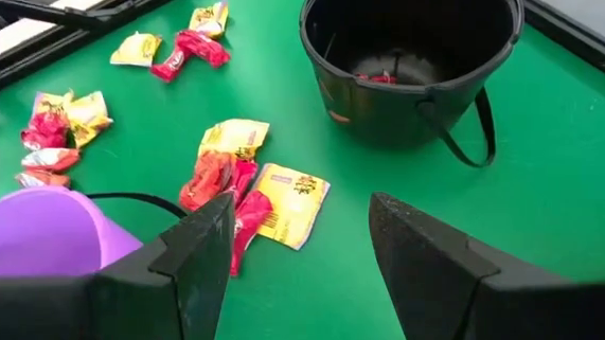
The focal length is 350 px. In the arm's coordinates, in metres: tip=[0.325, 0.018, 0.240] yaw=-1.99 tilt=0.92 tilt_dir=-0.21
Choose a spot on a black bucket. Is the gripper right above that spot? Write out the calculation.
Black bucket: at (414, 23)
Going straight down, the gripper lands at: (352, 303)
Offset right in the picture ≈ 0.102 m
Offset up in the picture ≈ 0.277 m
Picture right, in the arm's axes = (cos(yaw), sin(yaw)) = (cos(-1.99), sin(-1.99)) = (-0.407, -0.913)
Picture up, in the arm's axes = (-sin(yaw), cos(yaw)) = (0.913, -0.407)
Move = offset right × picture right + offset up × picture up = 0.102 × (-0.407, -0.913) + 0.277 × (0.913, -0.407) = (0.211, -0.206) m
Target = tip + move = (0.325, 0.018) + (0.211, -0.206) = (0.536, -0.188) m
Length of the move = √(0.211² + (-0.206)²) = 0.295 m
Lined up (within 0.02 m)? 0.295 ≥ 0.02, so no
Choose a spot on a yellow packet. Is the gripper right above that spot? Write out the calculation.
Yellow packet: at (295, 190)
Going straight down, the gripper lands at: (352, 303)
Offset right in the picture ≈ -0.048 m
Offset up in the picture ≈ 0.112 m
Picture right, in the arm's axes = (cos(yaw), sin(yaw)) = (cos(-1.99), sin(-1.99)) = (-0.407, -0.913)
Picture up, in the arm's axes = (-sin(yaw), cos(yaw)) = (0.913, -0.407)
Move = offset right × picture right + offset up × picture up = -0.048 × (-0.407, -0.913) + 0.112 × (0.913, -0.407) = (0.122, -0.002) m
Target = tip + move = (0.325, 0.018) + (0.122, -0.002) = (0.447, 0.016) m
Length of the move = √(0.122² + (-0.002)²) = 0.122 m
Lined up (within 0.02 m)? 0.122 ≥ 0.02, so no
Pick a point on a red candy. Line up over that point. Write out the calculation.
Red candy: at (193, 40)
Going straight down, the gripper lands at: (352, 303)
Offset right in the picture ≈ -0.185 m
Offset up in the picture ≈ 0.350 m
Picture right, in the arm's axes = (cos(yaw), sin(yaw)) = (cos(-1.99), sin(-1.99)) = (-0.407, -0.913)
Picture up, in the arm's axes = (-sin(yaw), cos(yaw)) = (0.913, -0.407)
Move = offset right × picture right + offset up × picture up = -0.185 × (-0.407, -0.913) + 0.350 × (0.913, -0.407) = (0.395, 0.026) m
Target = tip + move = (0.325, 0.018) + (0.395, 0.026) = (0.720, 0.044) m
Length of the move = √(0.395² + 0.026²) = 0.396 m
Lined up before moving (within 0.02 m)? 0.396 ≥ 0.02, so no
